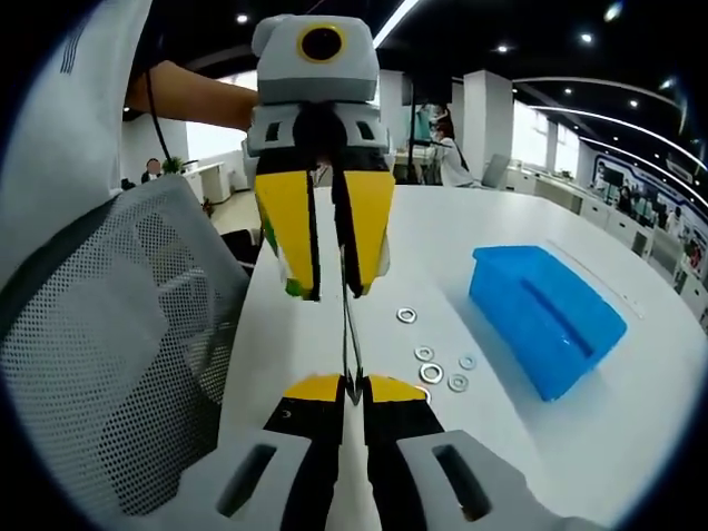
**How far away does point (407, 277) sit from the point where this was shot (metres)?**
Approximately 0.273 metres.

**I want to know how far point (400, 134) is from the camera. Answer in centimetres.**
Point (400, 134) sits about 375.4 centimetres away.

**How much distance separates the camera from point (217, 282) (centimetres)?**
The camera is 23.6 centimetres from point (217, 282).

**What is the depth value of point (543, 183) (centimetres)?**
It's 210.2 centimetres away.

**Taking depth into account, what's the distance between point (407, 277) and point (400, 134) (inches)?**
Approximately 169.4 inches.

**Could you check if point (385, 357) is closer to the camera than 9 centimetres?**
No

